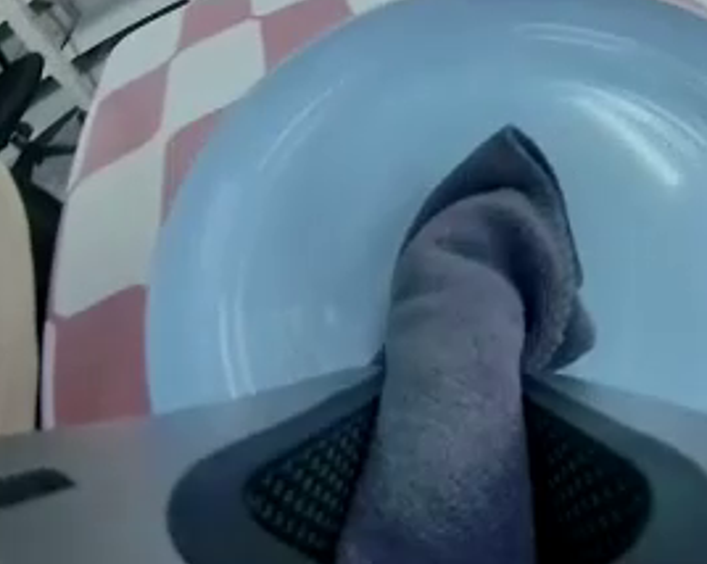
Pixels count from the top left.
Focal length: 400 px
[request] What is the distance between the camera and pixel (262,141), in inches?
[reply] Looks like 6.4 inches.
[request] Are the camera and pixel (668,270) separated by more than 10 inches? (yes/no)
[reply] No.
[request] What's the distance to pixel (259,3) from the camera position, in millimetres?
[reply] Around 263 millimetres.
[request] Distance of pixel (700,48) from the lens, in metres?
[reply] 0.101 metres or so.
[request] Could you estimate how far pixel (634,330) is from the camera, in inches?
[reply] I'd estimate 4.3 inches.
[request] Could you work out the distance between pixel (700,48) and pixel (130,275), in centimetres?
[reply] My estimate is 27.5 centimetres.
